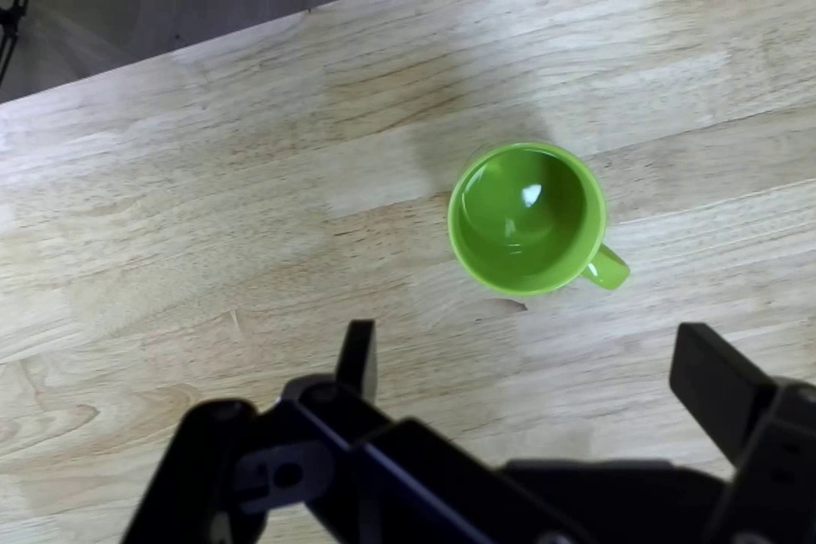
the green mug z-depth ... 0.390 metres
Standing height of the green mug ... 0.094 metres
